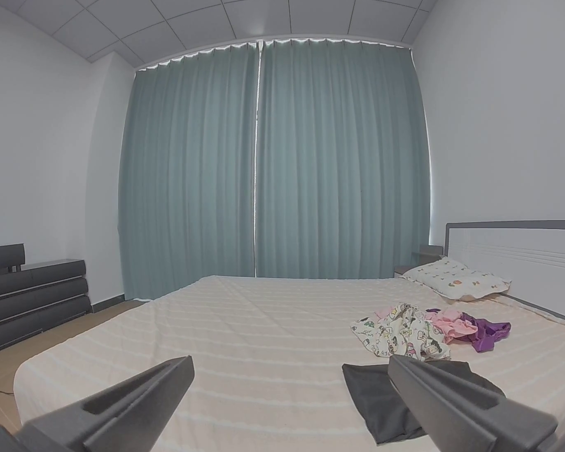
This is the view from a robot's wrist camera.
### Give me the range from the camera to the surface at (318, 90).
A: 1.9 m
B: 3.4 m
A

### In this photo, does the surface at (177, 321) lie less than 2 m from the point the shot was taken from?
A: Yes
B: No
A

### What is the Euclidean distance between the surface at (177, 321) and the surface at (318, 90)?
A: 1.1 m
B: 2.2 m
B

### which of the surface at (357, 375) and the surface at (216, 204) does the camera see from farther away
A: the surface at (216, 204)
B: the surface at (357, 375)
A

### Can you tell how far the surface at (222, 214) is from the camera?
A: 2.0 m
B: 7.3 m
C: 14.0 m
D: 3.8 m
A

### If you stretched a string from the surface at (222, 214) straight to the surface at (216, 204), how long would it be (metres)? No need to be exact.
0.1 m.

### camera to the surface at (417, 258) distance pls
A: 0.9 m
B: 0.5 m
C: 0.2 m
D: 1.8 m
D

